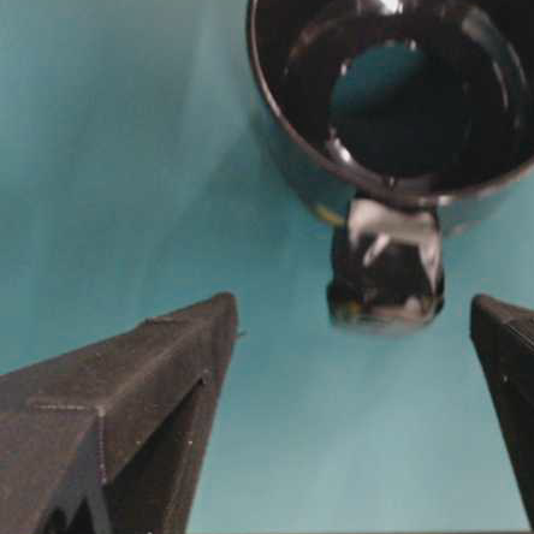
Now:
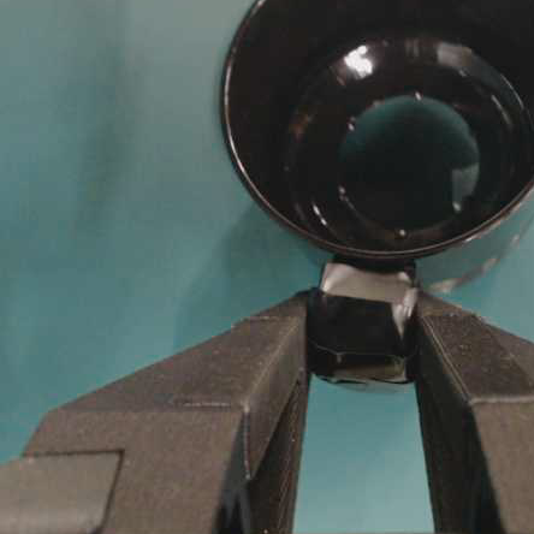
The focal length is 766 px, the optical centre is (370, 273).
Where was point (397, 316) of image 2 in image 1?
moved
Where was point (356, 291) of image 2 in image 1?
moved
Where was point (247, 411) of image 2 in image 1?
on the gripper
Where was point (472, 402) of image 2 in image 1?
on the gripper
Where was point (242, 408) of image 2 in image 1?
on the gripper
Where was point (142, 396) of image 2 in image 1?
on the gripper
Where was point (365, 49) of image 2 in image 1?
out of view
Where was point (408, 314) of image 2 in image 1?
moved
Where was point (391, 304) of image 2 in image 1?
moved
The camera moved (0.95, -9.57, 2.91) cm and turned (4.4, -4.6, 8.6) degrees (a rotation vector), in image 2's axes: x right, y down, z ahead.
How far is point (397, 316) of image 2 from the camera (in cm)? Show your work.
Match in image 1: it moved, so can't triangulate
Depth ≈ 13.4 cm
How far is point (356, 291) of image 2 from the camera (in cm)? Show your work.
Match in image 1: it moved, so can't triangulate
Depth ≈ 13.6 cm
